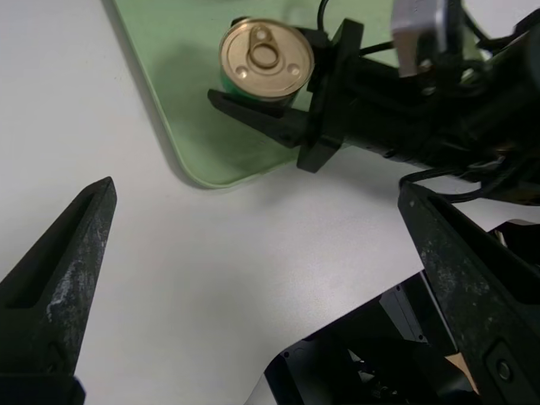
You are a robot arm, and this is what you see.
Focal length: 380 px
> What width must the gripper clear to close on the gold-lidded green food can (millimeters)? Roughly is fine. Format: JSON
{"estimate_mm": 68}
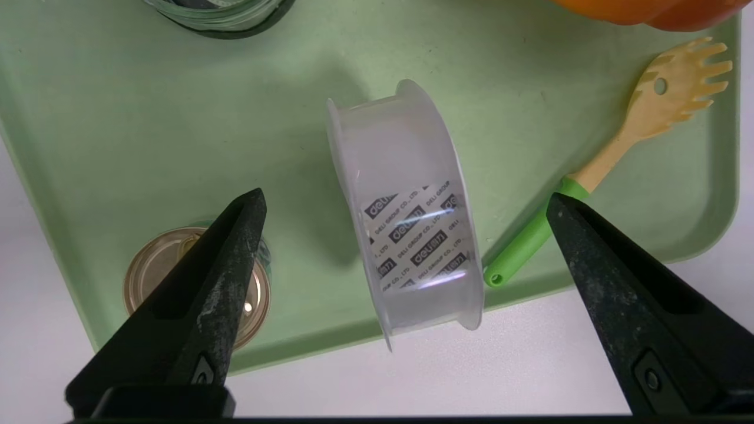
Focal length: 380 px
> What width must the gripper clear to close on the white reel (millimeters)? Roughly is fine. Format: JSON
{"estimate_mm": 36}
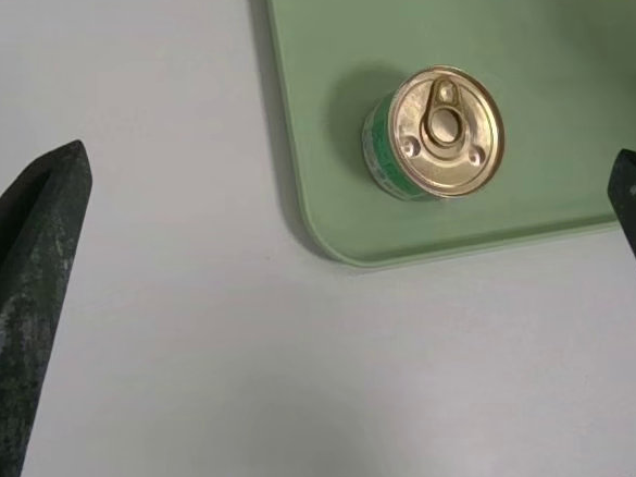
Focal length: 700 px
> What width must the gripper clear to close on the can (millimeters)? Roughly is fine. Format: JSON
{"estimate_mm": 70}
